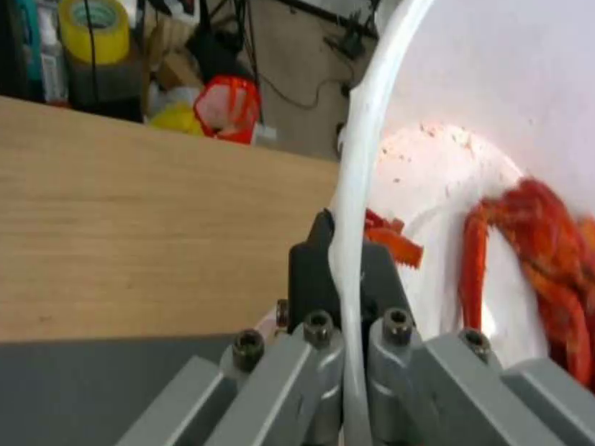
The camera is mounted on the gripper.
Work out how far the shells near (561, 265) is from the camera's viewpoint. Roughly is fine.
200 mm.

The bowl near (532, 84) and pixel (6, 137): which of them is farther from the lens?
Pixel (6, 137).

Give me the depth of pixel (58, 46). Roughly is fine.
696 mm.

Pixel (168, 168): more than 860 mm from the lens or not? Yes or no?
No.

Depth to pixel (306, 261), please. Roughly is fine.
132 mm.

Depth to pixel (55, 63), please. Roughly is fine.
698 mm.

